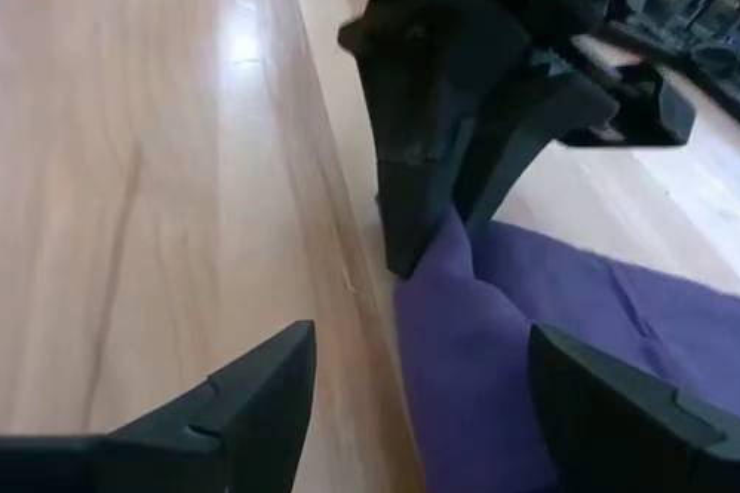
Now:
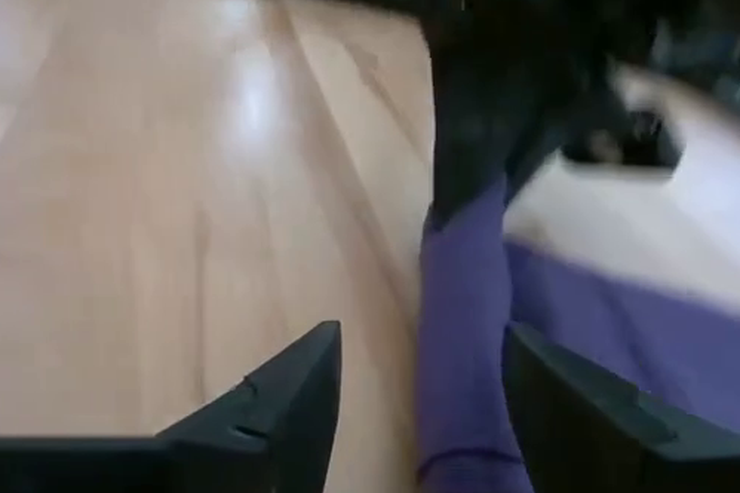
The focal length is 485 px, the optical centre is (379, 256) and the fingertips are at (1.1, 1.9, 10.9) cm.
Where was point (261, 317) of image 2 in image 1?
[189, 281]
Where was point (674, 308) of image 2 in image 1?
[675, 291]
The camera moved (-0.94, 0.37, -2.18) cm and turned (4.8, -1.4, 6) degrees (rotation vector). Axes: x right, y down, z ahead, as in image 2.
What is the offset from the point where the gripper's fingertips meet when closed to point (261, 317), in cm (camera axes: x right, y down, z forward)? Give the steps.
Same point in image 1: (189, 281)
Lens distortion: small
With the camera's turn undone = (189, 281) rotated by (-4.8, 1.4, -6) degrees = (207, 341)
Parallax in x = 207 - 261 = -54 px
Pixels from centre = 207 - 379 = -172 px
Depth = (focal length · move right - pixels from centre · move ahead) / parallax = (485 · (-0.94) - (-172) · (-2.18)) / (-54) = (-455.9 - 374.96) / (-54) = -830.86 / (-54) = 15.4 cm
Right of the camera = (x - centre x) · depth / focal length = (261 - 379) · 15.4 / 485 = -3.7 cm
Down from the camera = (y - centre y) · depth / focal length = (317 - 256) · 15.4 / 485 = 1.9 cm
From the fingertips = (right, down, depth) - fingertips = (-3.7, 1.9, 15.4) - (1.1, 1.9, 10.9) = (-4.8, 0.0, 4.5) cm
Would closing now pinch that exact spot? no
